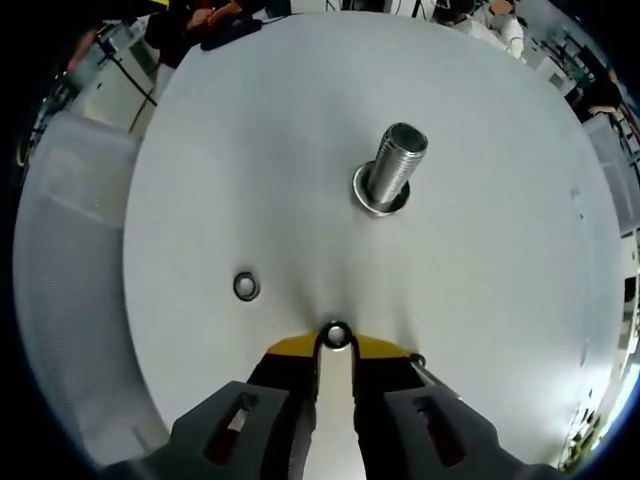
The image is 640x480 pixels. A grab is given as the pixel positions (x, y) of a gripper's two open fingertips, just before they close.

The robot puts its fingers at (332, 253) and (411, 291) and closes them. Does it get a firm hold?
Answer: No

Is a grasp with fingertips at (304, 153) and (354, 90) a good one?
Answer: No

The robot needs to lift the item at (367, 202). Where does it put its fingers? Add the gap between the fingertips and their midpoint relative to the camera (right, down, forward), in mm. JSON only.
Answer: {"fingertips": [[353, 157], [423, 193]], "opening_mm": 41, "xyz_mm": [32, -37, 102]}

